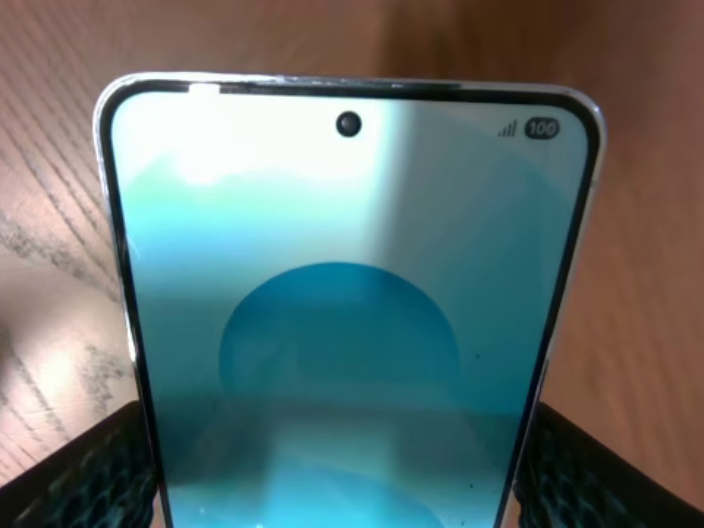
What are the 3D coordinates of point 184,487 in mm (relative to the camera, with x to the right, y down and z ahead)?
(-33, 44, 91)

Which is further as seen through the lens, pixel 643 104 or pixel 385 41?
pixel 643 104

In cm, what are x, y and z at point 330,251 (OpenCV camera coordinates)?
(-0.3, -0.2, 7.2)

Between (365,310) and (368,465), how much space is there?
3.3 cm

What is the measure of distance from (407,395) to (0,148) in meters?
0.217

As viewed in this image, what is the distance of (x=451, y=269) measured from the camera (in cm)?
7.4

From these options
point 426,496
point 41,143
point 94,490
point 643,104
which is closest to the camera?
point 94,490

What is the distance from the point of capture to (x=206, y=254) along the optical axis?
7.2cm

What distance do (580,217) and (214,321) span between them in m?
0.058

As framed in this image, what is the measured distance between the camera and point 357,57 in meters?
0.221

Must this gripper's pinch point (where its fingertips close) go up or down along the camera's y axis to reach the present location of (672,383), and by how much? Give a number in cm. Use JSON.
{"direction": "down", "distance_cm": 4.3}

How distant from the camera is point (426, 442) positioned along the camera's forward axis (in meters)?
0.087

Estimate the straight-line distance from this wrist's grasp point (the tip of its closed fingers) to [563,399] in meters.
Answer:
0.252

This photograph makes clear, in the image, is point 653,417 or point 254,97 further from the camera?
point 653,417

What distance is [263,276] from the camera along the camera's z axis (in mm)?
74

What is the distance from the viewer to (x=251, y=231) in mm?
71

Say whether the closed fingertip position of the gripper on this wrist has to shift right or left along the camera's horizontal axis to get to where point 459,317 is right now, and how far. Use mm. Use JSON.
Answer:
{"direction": "right", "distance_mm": 22}

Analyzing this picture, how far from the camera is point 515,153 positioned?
67mm

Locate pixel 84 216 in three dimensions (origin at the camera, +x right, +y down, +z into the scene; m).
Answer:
(-0.126, -0.022, 0.218)

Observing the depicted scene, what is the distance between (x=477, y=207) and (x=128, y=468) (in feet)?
0.215

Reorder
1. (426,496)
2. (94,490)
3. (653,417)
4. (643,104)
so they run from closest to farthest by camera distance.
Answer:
(94,490)
(426,496)
(643,104)
(653,417)

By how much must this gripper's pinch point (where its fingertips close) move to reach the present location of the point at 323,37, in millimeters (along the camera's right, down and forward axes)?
(-8, -137, 120)

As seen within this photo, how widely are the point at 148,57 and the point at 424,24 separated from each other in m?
0.126

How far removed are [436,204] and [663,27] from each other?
0.251 m

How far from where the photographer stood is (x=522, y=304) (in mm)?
77

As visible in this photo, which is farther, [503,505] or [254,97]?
[503,505]

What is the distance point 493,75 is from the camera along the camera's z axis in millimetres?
235
